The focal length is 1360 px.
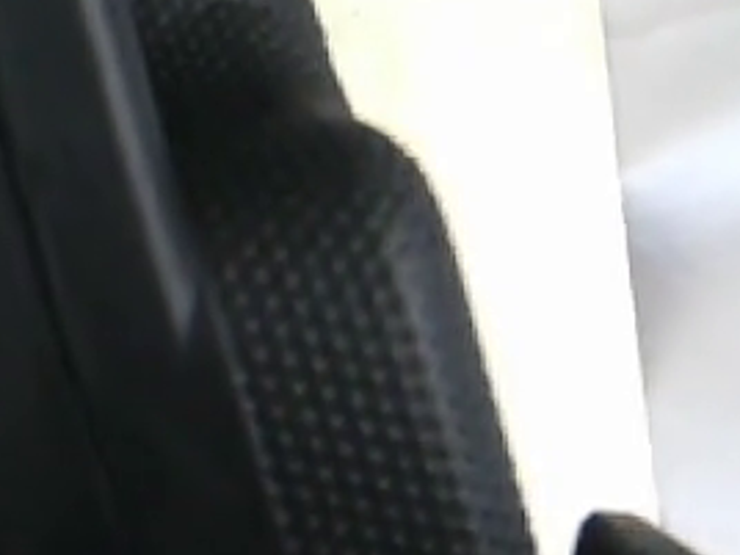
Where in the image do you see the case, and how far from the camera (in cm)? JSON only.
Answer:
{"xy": [360, 382], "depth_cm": 9.9}

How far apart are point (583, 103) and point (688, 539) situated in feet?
0.55

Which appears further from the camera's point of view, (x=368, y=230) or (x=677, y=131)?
(x=677, y=131)

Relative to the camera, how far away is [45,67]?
9.2 centimetres

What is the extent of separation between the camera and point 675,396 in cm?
52.8

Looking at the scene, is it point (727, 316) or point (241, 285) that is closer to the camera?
point (241, 285)

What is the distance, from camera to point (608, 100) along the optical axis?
1.828 feet

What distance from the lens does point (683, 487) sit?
1.718 feet

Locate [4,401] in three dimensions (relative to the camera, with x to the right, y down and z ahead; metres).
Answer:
(-0.027, 0.009, 0.097)

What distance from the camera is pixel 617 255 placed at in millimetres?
547

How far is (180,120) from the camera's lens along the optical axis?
0.341ft

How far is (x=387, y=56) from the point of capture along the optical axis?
440mm

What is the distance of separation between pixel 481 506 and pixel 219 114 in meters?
0.04

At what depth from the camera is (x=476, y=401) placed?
4.07 inches

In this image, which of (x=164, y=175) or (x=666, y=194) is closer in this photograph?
(x=164, y=175)

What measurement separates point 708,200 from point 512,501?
435 millimetres

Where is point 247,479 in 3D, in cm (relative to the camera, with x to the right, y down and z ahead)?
(-0.9, 1.4, 9.7)
